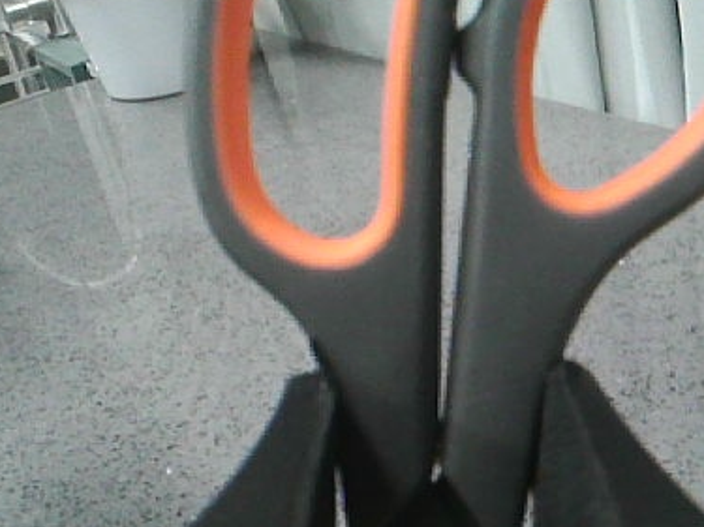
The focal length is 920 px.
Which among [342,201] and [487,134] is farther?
[342,201]

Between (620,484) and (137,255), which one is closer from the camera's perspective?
(620,484)

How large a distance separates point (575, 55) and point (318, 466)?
592 mm

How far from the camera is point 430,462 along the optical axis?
0.109 meters

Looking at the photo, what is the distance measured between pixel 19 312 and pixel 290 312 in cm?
46.9

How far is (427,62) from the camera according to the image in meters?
0.103

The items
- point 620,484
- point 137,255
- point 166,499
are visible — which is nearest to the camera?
point 620,484

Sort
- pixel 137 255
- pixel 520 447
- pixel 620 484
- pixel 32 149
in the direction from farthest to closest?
pixel 32 149 > pixel 137 255 > pixel 520 447 > pixel 620 484

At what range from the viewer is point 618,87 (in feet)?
2.042

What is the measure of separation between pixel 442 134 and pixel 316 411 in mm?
34

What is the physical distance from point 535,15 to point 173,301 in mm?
429

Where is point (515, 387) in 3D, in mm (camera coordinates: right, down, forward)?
(19, 14, 106)

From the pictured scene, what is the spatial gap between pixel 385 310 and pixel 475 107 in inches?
1.02

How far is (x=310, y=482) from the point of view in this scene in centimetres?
8.8

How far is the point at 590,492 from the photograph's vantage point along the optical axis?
0.084 m

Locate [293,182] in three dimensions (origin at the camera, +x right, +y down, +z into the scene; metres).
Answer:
(-0.040, -0.055, 0.634)

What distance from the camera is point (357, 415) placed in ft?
0.355

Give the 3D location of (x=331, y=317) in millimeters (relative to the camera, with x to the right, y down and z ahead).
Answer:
(-2, 6, 107)

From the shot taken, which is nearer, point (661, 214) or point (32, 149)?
point (661, 214)

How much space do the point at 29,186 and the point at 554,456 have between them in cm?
71.1

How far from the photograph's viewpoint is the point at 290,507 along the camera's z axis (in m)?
0.085

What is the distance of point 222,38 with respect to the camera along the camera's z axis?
108 mm

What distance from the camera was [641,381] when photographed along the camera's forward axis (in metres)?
0.362
